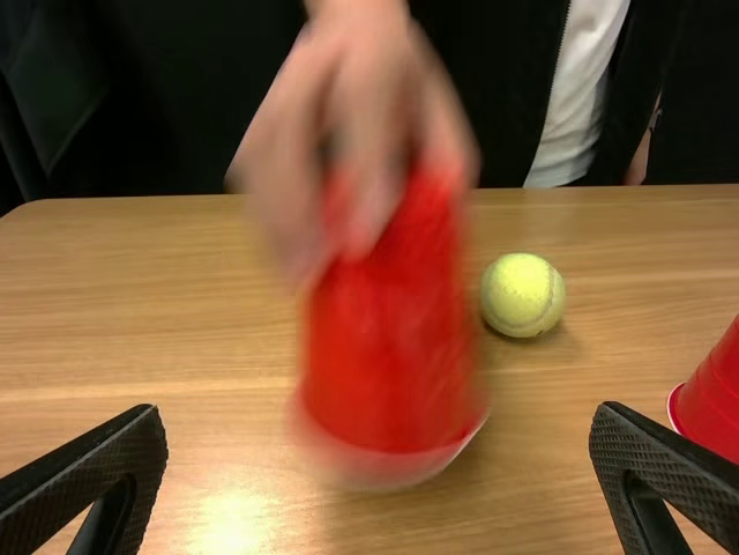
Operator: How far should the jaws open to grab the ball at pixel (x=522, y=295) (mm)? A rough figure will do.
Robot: 60 mm
